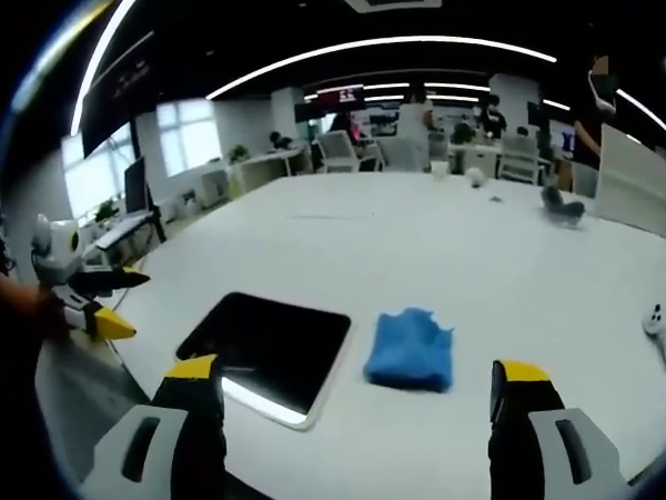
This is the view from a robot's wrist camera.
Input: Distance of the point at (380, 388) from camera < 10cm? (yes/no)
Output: No.
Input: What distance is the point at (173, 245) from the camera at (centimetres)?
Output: 68.0cm.
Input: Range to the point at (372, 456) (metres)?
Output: 0.144m.
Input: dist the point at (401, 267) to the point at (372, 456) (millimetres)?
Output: 305mm.
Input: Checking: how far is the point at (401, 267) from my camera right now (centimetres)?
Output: 39.5cm.
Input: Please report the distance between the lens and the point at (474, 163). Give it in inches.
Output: 95.3in.
